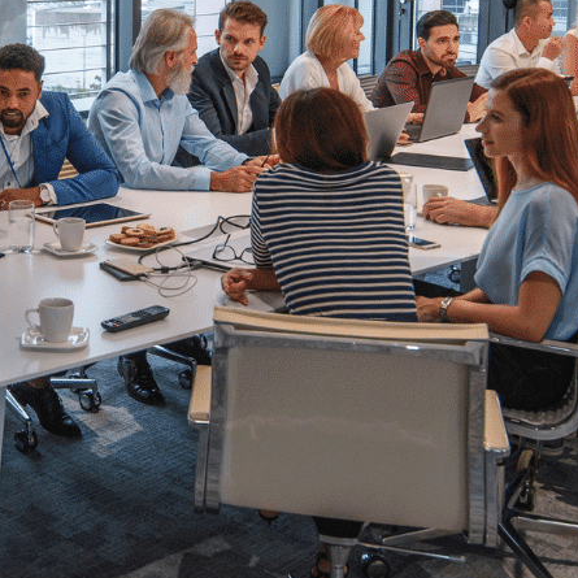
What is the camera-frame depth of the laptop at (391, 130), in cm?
414.5
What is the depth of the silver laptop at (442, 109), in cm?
520.7
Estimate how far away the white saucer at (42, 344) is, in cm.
245.7
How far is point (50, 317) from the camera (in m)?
2.439
